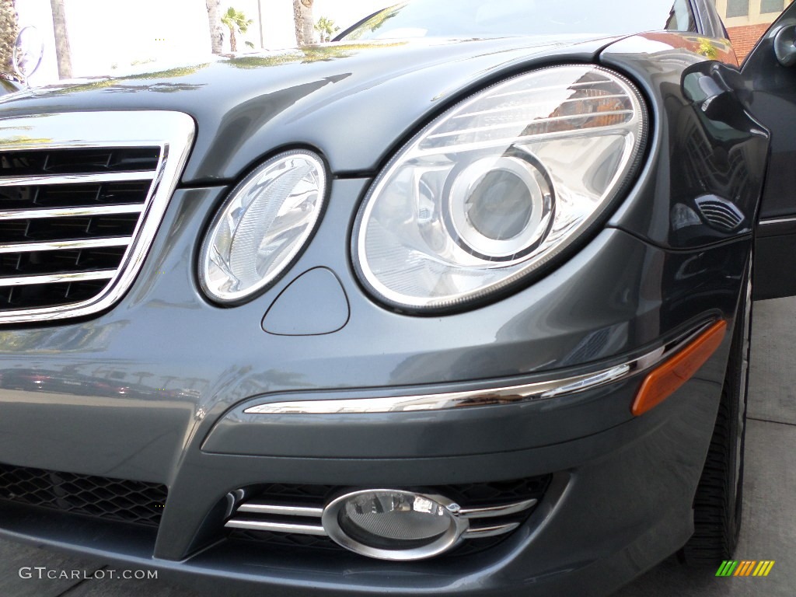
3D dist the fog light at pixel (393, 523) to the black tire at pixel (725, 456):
0.458 m
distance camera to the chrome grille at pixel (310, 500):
1.176 m
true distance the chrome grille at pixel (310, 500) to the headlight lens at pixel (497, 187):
0.378 m
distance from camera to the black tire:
1.375 m
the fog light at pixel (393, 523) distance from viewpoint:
1.163 m
